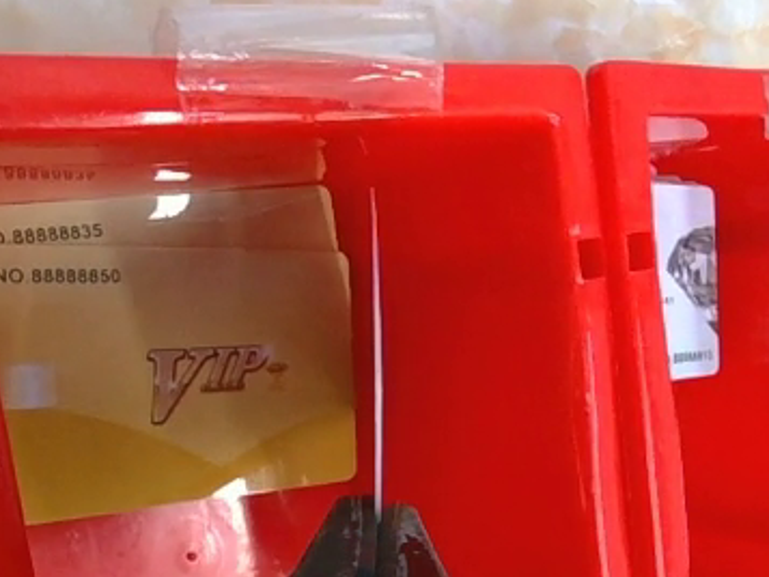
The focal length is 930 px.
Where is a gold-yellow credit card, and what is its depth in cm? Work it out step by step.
Pixel: (171, 349)
Edges: (163, 249), (183, 500)
Span in pixels = sqrt((183 - 163)^2 + (500 - 249)^2) = 252 px
Actual span ≈ 5.3 cm
Depth = focal length * actual span / span in pixels = 930 * 5.3 / 252 = 19.6 cm
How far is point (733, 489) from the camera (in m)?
0.287
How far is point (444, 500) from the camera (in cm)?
20.7
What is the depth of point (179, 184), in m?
0.196
